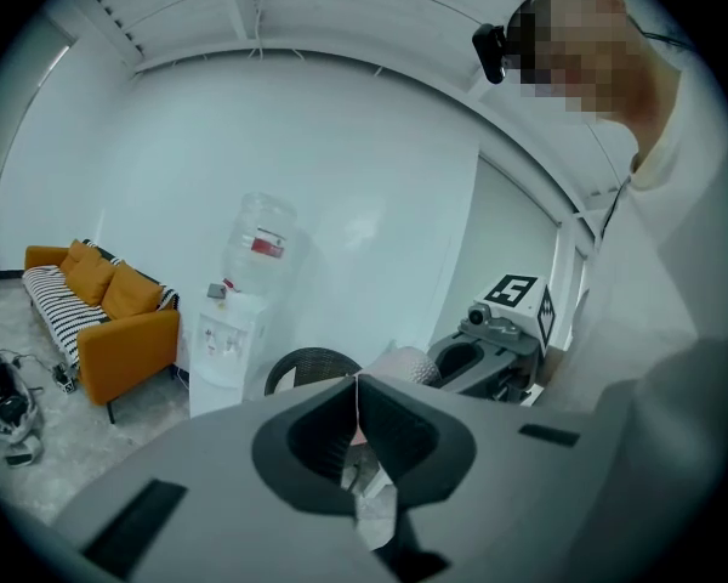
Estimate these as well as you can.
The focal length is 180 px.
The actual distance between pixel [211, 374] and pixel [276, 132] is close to 144 cm.
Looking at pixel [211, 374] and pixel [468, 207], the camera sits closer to pixel [211, 374].
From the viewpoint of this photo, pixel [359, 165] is 97 cm away.
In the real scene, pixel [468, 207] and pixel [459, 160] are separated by 35 cm, point to point.
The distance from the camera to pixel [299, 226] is 96 cm.
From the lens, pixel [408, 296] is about 110 cm away.
